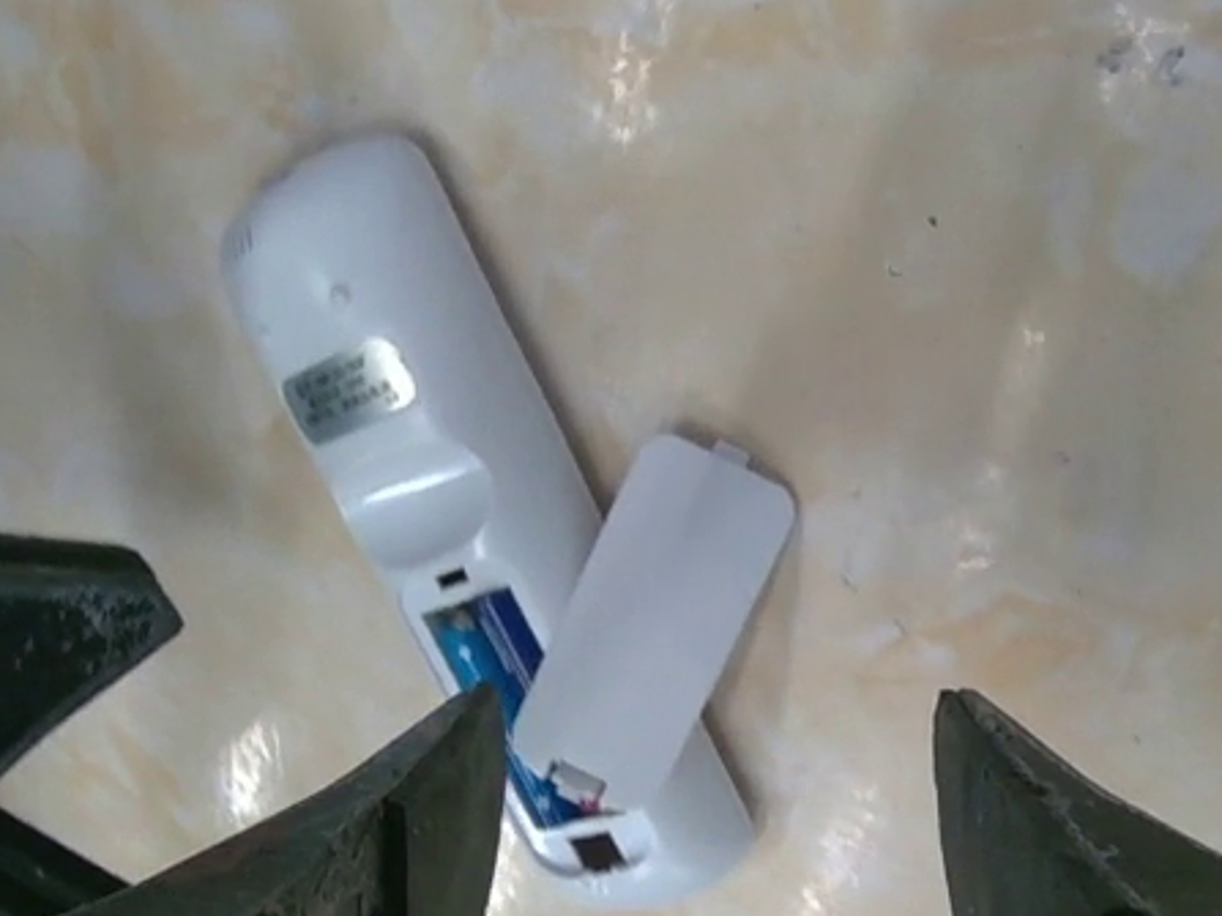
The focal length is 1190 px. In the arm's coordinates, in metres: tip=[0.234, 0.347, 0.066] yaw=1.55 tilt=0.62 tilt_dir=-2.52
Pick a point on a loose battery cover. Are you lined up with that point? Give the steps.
Loose battery cover: pixel (657, 605)
Going straight down, the gripper lands at: (847, 563)
Offset right in the picture ≈ -0.028 m
Offset up in the picture ≈ -0.008 m
Picture right, in the arm's axes = (cos(yaw), sin(yaw)) = (cos(1.55), sin(1.55)) = (0.021, 1.000)
Picture up, in the arm's axes = (-sin(yaw), cos(yaw)) = (-1.000, 0.021)
Move = offset right · picture right + offset up · picture up = -0.028 · (0.021, 1.000) + (-0.008) · (-1.000, 0.021) = (0.007, -0.028) m
New position = tip + move = (0.234, 0.347) + (0.007, -0.028) = (0.241, 0.319) m
Distance to move = √(0.007² + (-0.028)²) = 0.029 m
Lined up (within 0.02 m)? 0.029 ≥ 0.02, so no
